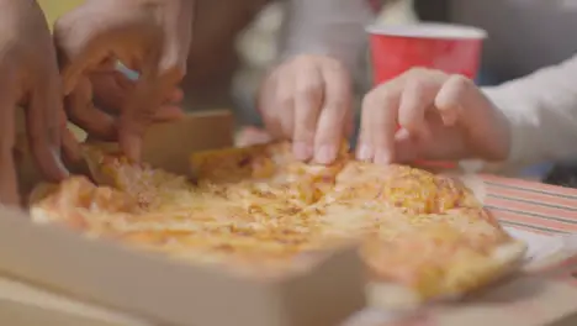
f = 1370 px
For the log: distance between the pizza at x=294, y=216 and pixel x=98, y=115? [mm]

The segment joining the pizza at x=294, y=216 and pixel x=98, y=115 has a length of 173 millimetres.

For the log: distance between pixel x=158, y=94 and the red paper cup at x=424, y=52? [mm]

The segment joining pixel x=158, y=94 and the red paper cup at x=424, y=52 has a length of 252 millimetres.

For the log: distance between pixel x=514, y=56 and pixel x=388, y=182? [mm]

The segment joining pixel x=514, y=56 and pixel x=388, y=182 has a length of 482 millimetres.

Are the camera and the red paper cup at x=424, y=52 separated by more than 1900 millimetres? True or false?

false

